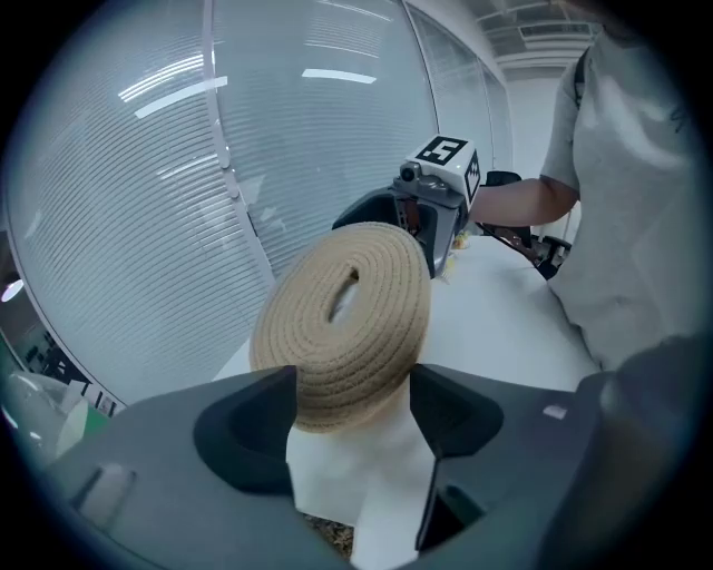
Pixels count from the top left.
Q: Compute the depth of pixel (295,245) in camera coordinates. (Unit: centimeters)
A: about 60 cm
Q: Compute the depth of pixel (400,413) in camera coordinates. (Unit: centimeters)
A: about 16 cm
Q: Compute the depth of pixel (302,233) in camera coordinates. (Unit: centimeters)
A: about 60 cm
